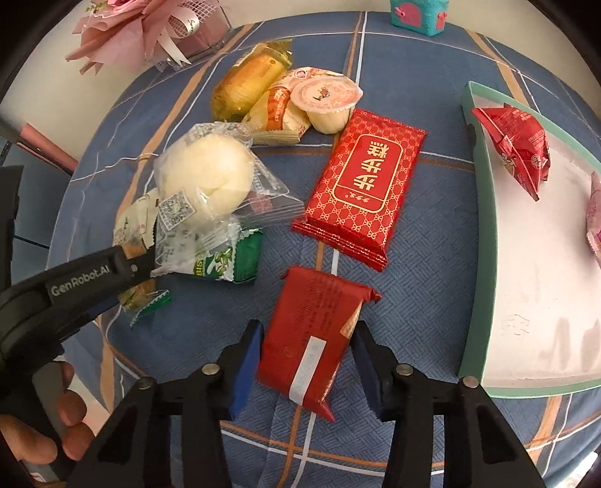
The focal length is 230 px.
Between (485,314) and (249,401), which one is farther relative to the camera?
(249,401)

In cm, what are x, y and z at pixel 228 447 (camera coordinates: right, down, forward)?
(-5.4, 13.1, 12.0)

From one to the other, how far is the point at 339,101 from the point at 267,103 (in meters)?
0.05

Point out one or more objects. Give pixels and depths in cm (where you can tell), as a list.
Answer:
- yellow cake [247,82]: 14.1 cm
- teal-rimmed tray [477,300]: 10.4 cm
- red patterned packet [360,184]: 13.1 cm
- jelly cup [326,98]: 12.3 cm
- bouquet [150,26]
- wrapped white bun [204,176]: 10.3 cm

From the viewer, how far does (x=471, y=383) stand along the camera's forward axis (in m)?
0.06

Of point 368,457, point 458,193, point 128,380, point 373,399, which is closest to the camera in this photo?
point 373,399

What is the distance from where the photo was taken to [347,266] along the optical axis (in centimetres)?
13.2

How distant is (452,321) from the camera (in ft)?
0.37

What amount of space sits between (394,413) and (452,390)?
0.03m

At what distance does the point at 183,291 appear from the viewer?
0.15m

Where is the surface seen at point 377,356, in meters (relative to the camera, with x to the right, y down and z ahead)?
(0.029, 0.037, 0.084)

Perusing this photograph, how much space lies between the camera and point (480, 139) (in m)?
0.11

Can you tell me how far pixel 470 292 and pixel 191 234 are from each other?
0.532 feet

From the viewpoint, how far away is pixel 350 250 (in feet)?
0.43

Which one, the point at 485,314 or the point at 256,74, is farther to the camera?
the point at 256,74

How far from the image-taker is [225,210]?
0.371 ft

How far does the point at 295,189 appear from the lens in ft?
0.49

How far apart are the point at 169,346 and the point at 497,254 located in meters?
0.22
